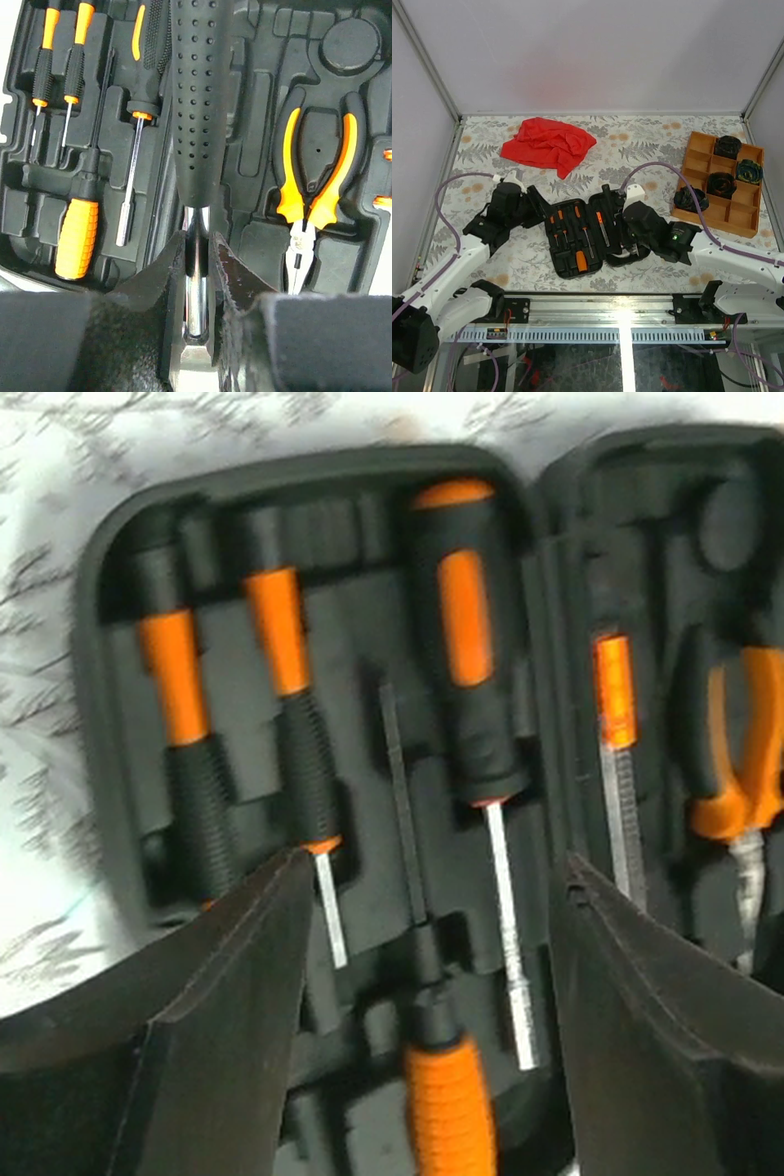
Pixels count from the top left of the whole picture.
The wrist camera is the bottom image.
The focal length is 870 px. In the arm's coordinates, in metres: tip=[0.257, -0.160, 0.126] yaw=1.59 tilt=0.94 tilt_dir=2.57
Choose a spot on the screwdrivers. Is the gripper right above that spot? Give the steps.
Screwdrivers: pixel (464, 639)
Where the gripper would land: (218, 790)
Offset right in the image ≈ 0.073 m
Offset up in the image ≈ 0.038 m
Image right, in the arm's axes = (cos(yaw), sin(yaw)) = (cos(1.59), sin(1.59)) = (-0.019, 1.000)
Image up, in the arm's axes = (-sin(yaw), cos(yaw)) = (-1.000, -0.019)
Move = offset right * image right + offset up * image up = 0.073 * (-0.019, 1.000) + 0.038 * (-1.000, -0.019) = (-0.039, 0.072) m
Target = tip + move = (0.257, -0.160) + (-0.039, 0.072) = (0.218, -0.088) m
Distance to move = sqrt((-0.039)^2 + 0.072^2) = 0.082 m
Lined up (within 0.02 m)? 0.082 >= 0.02, so no
